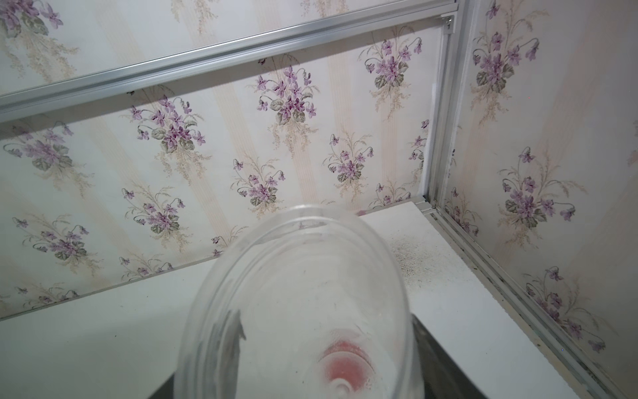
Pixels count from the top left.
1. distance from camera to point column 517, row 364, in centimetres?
30.9 cm
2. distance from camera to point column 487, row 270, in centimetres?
44.1 cm
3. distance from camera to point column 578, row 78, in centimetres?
27.8 cm
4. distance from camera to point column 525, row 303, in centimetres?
41.2 cm
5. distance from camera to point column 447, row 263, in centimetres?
44.3 cm
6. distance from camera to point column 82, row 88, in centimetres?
36.5 cm
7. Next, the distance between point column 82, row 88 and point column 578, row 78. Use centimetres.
71.6 cm
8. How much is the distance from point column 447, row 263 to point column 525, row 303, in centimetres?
14.5 cm
